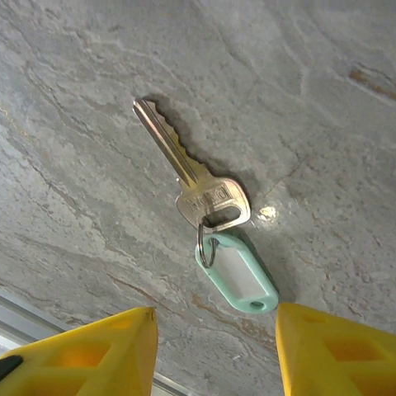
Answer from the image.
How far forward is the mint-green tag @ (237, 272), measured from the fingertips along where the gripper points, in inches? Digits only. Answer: 1.3
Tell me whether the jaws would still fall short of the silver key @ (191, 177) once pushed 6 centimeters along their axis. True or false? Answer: false
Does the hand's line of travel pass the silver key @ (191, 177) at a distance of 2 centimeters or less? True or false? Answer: false
